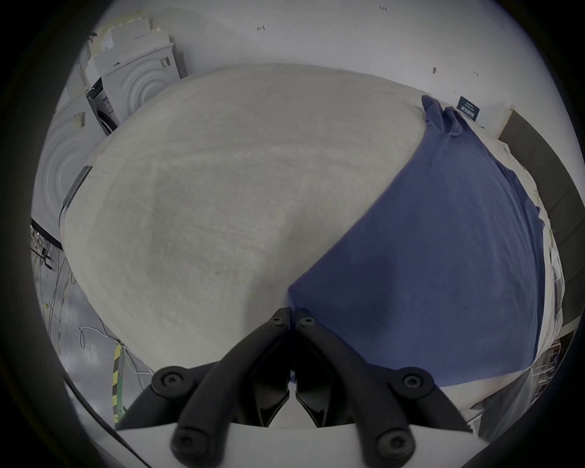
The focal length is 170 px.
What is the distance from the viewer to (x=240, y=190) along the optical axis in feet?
0.525

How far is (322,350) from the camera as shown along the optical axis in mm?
65

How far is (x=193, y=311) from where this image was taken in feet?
0.361

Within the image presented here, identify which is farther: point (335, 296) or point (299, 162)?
point (299, 162)

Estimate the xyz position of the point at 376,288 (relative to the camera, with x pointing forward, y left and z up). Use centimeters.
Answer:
(12.4, -6.7, -4.3)

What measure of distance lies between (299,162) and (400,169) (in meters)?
0.127

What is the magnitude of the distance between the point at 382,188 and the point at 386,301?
113 millimetres

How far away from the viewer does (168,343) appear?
0.096 m

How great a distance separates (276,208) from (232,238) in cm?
4.5

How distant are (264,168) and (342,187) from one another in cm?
8.4

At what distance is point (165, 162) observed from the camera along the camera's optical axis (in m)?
0.192

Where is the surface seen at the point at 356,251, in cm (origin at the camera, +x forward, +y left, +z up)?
(13.3, -5.1, -1.3)

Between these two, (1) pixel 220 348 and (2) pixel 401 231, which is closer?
(1) pixel 220 348

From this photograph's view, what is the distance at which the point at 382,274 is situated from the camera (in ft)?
0.417

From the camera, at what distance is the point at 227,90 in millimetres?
335

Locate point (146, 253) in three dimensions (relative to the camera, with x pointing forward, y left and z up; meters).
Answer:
(0.130, 0.145, -0.019)

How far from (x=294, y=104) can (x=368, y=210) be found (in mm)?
248

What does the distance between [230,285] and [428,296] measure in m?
0.173

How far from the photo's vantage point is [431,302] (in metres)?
0.119

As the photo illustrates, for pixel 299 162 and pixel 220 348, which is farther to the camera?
pixel 299 162

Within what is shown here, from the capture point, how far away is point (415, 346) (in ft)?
0.345

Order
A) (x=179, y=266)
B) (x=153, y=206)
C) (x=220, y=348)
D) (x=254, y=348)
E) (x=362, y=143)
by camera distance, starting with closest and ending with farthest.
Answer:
(x=254, y=348)
(x=220, y=348)
(x=179, y=266)
(x=153, y=206)
(x=362, y=143)

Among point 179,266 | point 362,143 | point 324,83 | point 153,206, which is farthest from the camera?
point 324,83
